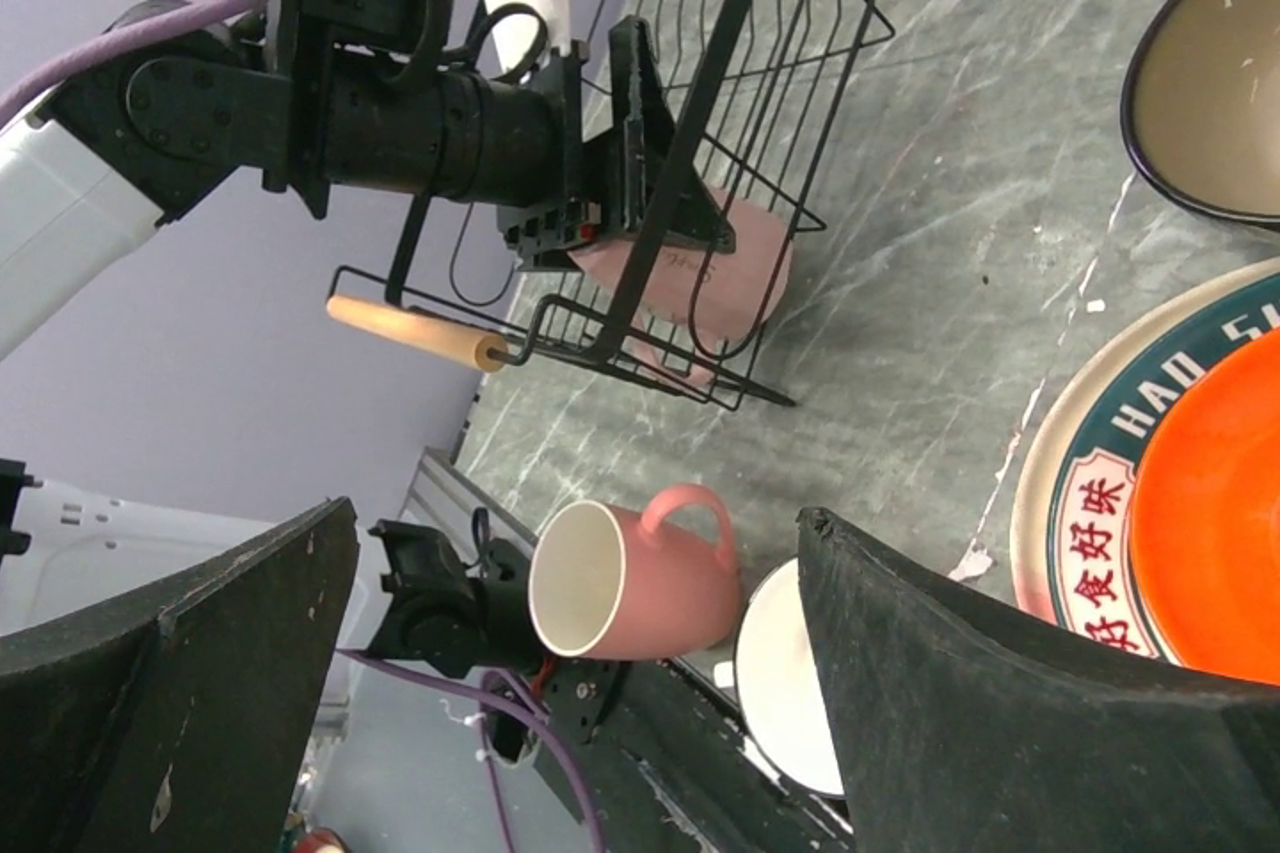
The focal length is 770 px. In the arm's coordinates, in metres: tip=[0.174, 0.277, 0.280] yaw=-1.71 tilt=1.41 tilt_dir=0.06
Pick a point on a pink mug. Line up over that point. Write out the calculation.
Pink mug: pixel (635, 596)
Going straight down, the gripper lands at: (1121, 655)
Offset right in the picture ~ -0.175 m
Offset up in the picture ~ 0.040 m
Picture right, in the arm's axes = (cos(yaw), sin(yaw)) = (cos(-1.71), sin(-1.71)) = (-0.139, -0.990)
Picture up, in the arm's axes = (-sin(yaw), cos(yaw)) = (0.990, -0.139)
Move = offset right * picture right + offset up * picture up = -0.175 * (-0.139, -0.990) + 0.040 * (0.990, -0.139) = (0.064, 0.168) m
New position = tip + move = (0.174, 0.277) + (0.064, 0.168) = (0.238, 0.445) m
Distance to move = sqrt(0.064**2 + 0.168**2) = 0.180 m
Lined up before moving (within 0.02 m)? 0.180 >= 0.02, so no
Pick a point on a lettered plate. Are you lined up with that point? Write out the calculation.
Lettered plate: pixel (1071, 560)
Going straight down, the gripper lands at: (1121, 655)
Offset right in the picture ~ 0.002 m
Offset up in the picture ~ 0.033 m
Picture right, in the arm's axes = (cos(yaw), sin(yaw)) = (cos(-1.71), sin(-1.71)) = (-0.139, -0.990)
Picture up, in the arm's axes = (-sin(yaw), cos(yaw)) = (0.990, -0.139)
Move = offset right * picture right + offset up * picture up = 0.002 * (-0.139, -0.990) + 0.033 * (0.990, -0.139) = (0.032, -0.007) m
New position = tip + move = (0.174, 0.277) + (0.032, -0.007) = (0.206, 0.270) m
Distance to move = sqrt(0.032**2 + (-0.007)**2) = 0.033 m
Lined up (within 0.02 m)? 0.033 >= 0.02, so no
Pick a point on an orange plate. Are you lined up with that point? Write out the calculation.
Orange plate: pixel (1238, 478)
Going straight down, the gripper lands at: (1121, 655)
Offset right in the picture ~ 0.060 m
Offset up in the picture ~ 0.048 m
Picture right, in the arm's axes = (cos(yaw), sin(yaw)) = (cos(-1.71), sin(-1.71)) = (-0.139, -0.990)
Picture up, in the arm's axes = (-sin(yaw), cos(yaw)) = (0.990, -0.139)
Move = offset right * picture right + offset up * picture up = 0.060 * (-0.139, -0.990) + 0.048 * (0.990, -0.139) = (0.039, -0.066) m
New position = tip + move = (0.174, 0.277) + (0.039, -0.066) = (0.213, 0.211) m
Distance to move = sqrt(0.039**2 + (-0.066)**2) = 0.077 m
Lined up (within 0.02 m)? 0.077 >= 0.02, so no
